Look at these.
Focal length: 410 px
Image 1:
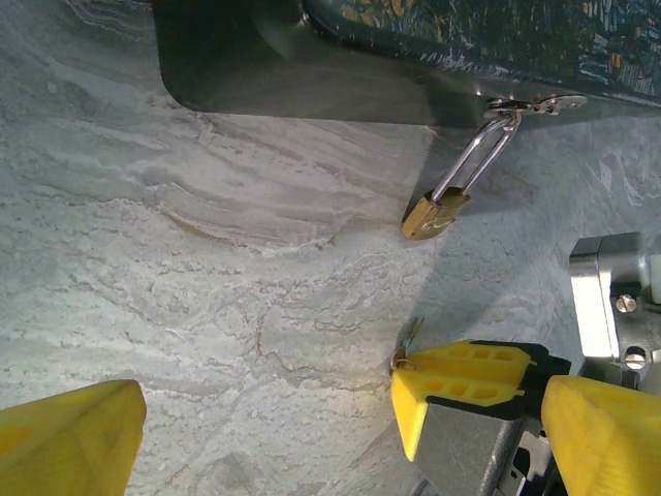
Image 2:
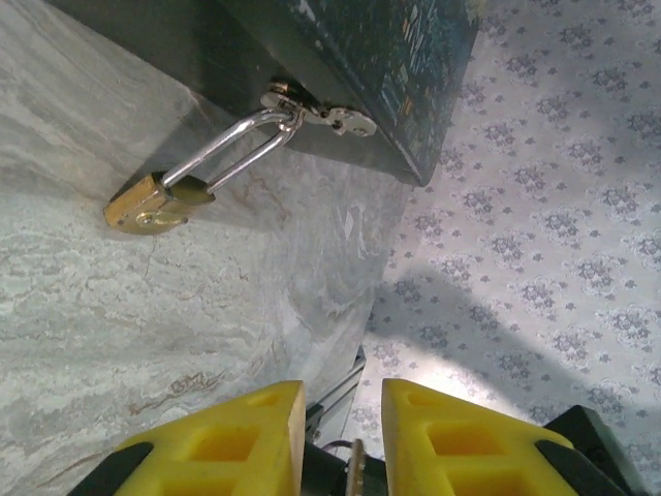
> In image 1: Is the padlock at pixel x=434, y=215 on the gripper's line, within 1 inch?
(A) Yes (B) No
(B) No
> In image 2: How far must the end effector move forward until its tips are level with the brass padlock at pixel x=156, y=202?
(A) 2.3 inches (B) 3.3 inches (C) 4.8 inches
(A) 2.3 inches
